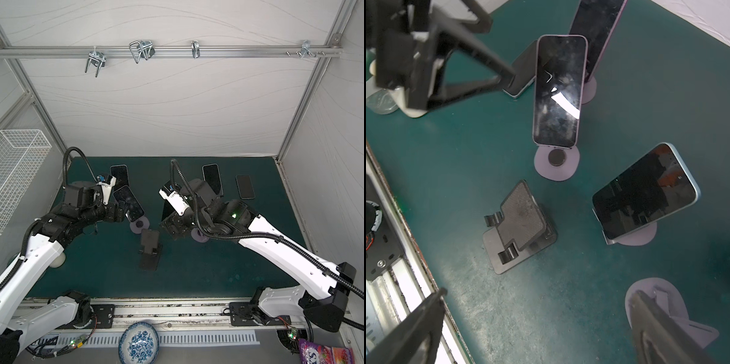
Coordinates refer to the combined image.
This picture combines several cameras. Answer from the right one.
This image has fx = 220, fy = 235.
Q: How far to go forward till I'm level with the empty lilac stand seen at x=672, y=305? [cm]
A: Roughly 14.4cm.
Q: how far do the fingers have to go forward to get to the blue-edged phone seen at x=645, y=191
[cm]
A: Roughly 17.5cm.
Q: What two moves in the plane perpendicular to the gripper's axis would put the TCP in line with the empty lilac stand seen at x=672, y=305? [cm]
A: 19.5cm right / 21.1cm down.
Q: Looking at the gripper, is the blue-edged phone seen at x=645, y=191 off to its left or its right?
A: Right.
